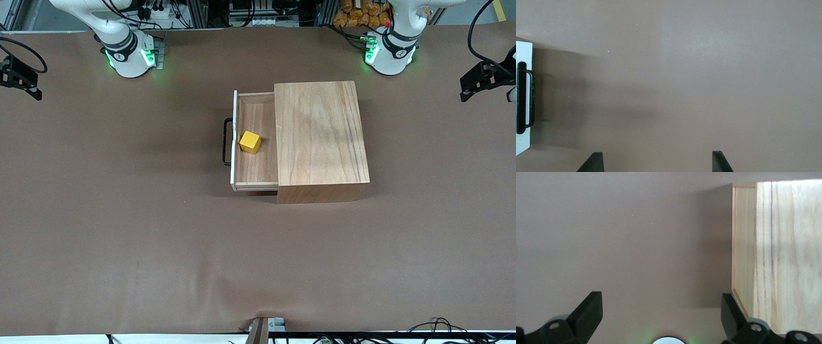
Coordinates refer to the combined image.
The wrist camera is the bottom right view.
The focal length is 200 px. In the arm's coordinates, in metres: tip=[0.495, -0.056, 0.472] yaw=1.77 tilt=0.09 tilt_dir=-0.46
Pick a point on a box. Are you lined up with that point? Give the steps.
Box: pixel (788, 258)
Where the gripper would land: (679, 224)
Error right in the picture ≈ 0.234 m
Error up in the picture ≈ -0.046 m
Picture right, in the arm's axes = (cos(yaw), sin(yaw)) = (cos(1.77), sin(1.77)) = (-0.198, 0.980)
Picture up, in the arm's axes = (-sin(yaw), cos(yaw)) = (-0.980, -0.198)
Move = error right · picture right + error up · picture up = 0.234 · (-0.198, 0.980) + (-0.046) · (-0.980, -0.198) = (-0.001, 0.238) m
New position = tip + move = (0.495, -0.056) + (-0.001, 0.238) = (0.494, 0.182) m
Distance to move = √((-0.001)² + 0.238²) = 0.238 m
Lined up (within 0.02 m)? 0.238 ≥ 0.02, so no
